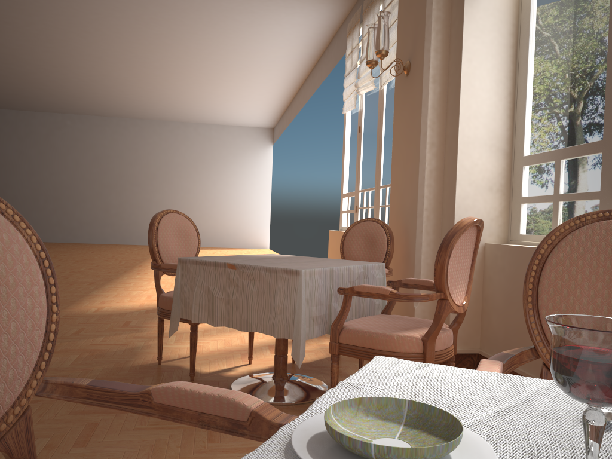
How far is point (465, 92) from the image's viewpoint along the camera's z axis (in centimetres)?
313

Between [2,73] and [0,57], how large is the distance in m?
1.47

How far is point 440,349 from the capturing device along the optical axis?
2.23 metres

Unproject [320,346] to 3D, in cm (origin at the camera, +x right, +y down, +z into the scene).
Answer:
(10, 79, 378)

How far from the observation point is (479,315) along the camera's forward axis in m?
3.19

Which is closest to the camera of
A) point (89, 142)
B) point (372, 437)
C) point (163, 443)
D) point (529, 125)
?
point (372, 437)

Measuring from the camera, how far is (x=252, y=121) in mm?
16396

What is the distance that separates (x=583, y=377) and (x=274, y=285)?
2.04 meters

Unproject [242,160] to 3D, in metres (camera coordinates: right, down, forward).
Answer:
(-2.09, -2.47, 17.37)

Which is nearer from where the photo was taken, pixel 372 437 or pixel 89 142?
pixel 372 437

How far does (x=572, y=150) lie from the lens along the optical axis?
105 inches

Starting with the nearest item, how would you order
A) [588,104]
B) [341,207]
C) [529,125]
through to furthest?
[588,104]
[529,125]
[341,207]

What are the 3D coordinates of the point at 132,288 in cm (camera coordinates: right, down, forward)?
(-212, 65, 646)

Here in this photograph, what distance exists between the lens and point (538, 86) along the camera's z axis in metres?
2.98

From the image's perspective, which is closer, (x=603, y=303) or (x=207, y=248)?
(x=603, y=303)

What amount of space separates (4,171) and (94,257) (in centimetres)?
741

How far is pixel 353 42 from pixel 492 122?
4.23m

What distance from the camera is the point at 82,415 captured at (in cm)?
231

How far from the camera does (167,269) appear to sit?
9.72 ft

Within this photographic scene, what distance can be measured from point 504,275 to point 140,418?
6.63ft

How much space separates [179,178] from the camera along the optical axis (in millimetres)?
17049

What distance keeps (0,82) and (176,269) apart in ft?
41.2

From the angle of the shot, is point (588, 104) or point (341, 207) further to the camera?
point (341, 207)
